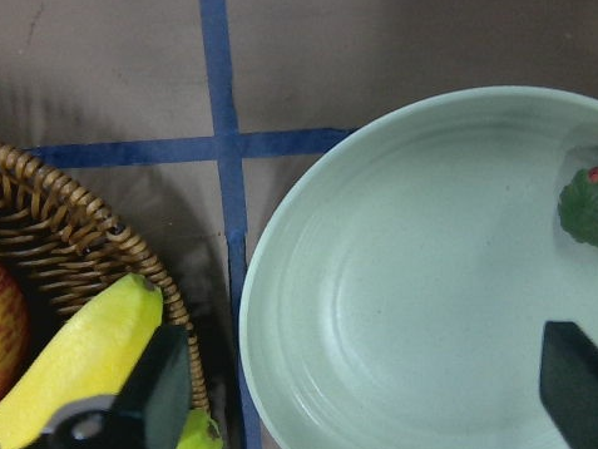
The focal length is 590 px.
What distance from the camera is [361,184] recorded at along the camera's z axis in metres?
0.23

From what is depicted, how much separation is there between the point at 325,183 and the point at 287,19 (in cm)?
6.3

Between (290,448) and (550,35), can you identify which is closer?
(550,35)

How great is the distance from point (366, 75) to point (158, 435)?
15.1cm

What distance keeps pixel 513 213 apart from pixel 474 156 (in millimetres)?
30

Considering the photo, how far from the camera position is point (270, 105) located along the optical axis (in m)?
0.23

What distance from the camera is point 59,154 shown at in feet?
0.78

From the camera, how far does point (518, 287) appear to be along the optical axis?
0.24 m

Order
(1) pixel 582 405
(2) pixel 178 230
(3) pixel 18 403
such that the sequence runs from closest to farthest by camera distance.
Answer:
(1) pixel 582 405 < (3) pixel 18 403 < (2) pixel 178 230

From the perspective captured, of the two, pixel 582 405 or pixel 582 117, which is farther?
pixel 582 117

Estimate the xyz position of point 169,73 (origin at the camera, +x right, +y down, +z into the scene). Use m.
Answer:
(-0.049, -0.058, 0.224)

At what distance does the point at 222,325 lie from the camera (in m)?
0.26

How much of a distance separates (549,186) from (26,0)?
21.2cm

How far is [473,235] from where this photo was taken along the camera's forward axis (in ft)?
0.78

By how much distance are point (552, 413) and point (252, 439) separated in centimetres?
17.7

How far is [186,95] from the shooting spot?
227 millimetres

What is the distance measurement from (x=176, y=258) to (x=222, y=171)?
44 mm

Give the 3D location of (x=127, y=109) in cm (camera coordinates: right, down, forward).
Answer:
(-6.7, -4.5, 23.0)

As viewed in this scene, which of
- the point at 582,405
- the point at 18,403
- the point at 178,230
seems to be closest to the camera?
the point at 582,405

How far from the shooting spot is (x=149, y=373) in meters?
0.12

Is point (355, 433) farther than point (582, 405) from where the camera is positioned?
Yes

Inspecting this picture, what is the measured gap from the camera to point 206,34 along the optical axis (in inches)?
8.59

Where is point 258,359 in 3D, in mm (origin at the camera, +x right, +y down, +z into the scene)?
(-16, 54, 241)
